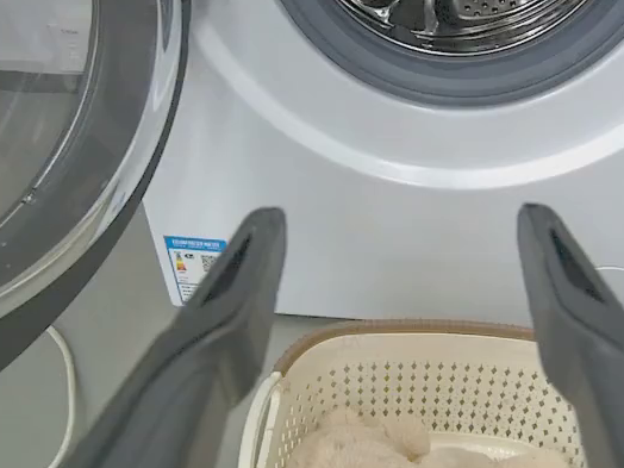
1. Which is the more faraway one, pixel (173, 244) or pixel (304, 106)?
pixel (173, 244)
2. From the camera, how far is pixel (435, 83)?
19.8 inches
3. How far from the camera would you say pixel (454, 204) is?
22.0 inches
4. Please report the distance between the lens and pixel (349, 248).
24.5 inches
5. Give me the depth of pixel (504, 300).
24.9 inches
